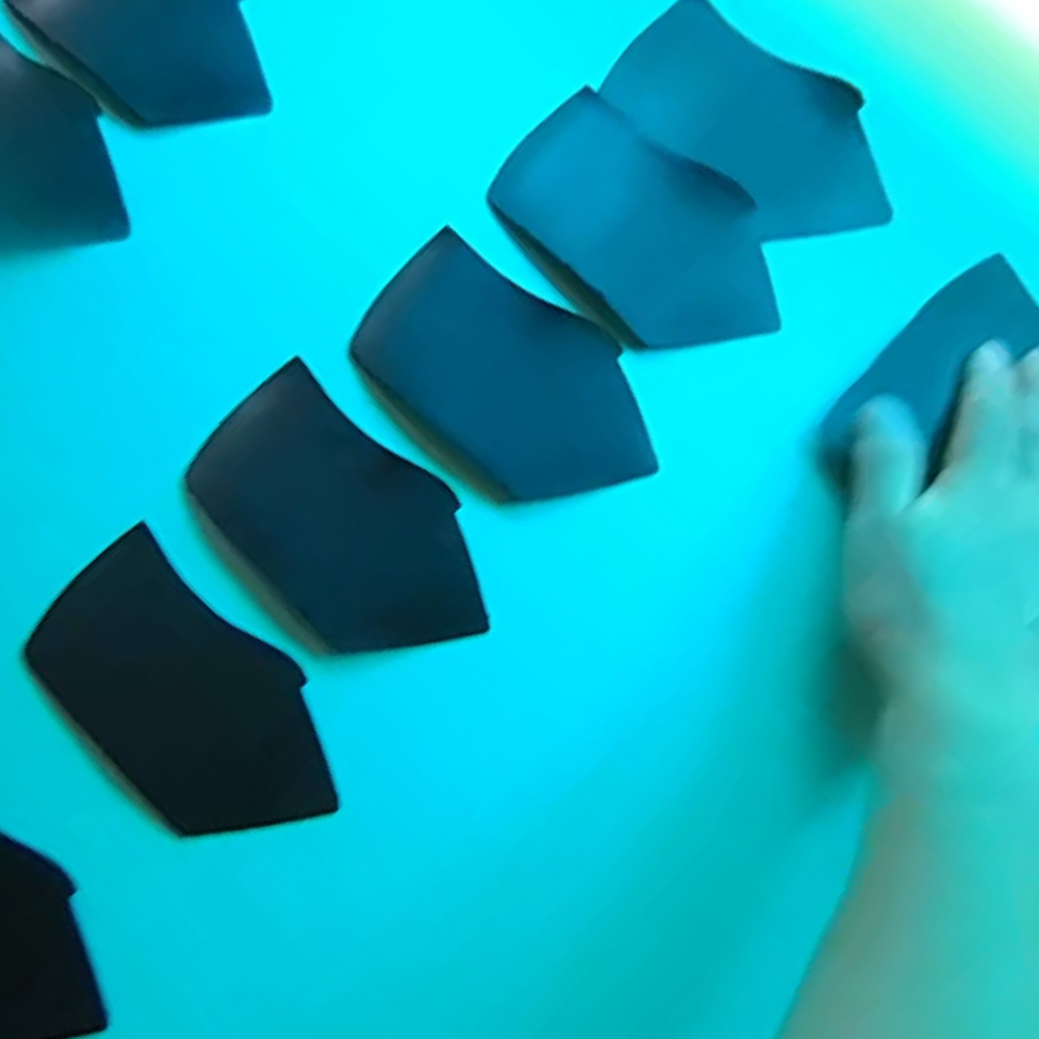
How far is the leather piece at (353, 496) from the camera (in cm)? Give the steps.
Opposite edges: (249, 394), (477, 636)
Actual size: about 13.5 cm
Apparent size = sqrt((477 - 249)^2 + (636 - 394)^2) = 332 px
Focal length: about 960 px
Distance = focal length * actual size / apparent size = 960 * 13.5 / 332 = 39.0 cm
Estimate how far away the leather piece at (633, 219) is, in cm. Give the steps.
Opposite edges: (548, 116), (775, 332)
Actual size: about 13.5 cm
Apparent size = sqrt((775 - 548)^2 + (332 - 116)^2) = 313 px
Distance = focal length * actual size / apparent size = 960 * 13.5 / 313 = 41.4 cm
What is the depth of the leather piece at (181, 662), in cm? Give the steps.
Opposite edges: (87, 564), (334, 812)
Actual size: about 13.6 cm
Apparent size = sqrt((334 - 87)^2 + (812 - 564)^2) = 350 px
Distance = focal length * actual size / apparent size = 960 * 13.6 / 350 = 37.3 cm
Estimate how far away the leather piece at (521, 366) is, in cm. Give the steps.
Opposite edges: (406, 264), (645, 478)
Actual size: about 13.4 cm
Apparent size = sqrt((645 - 406)^2 + (478 - 264)^2) = 321 px
Distance = focal length * actual size / apparent size = 960 * 13.4 / 321 = 40.1 cm
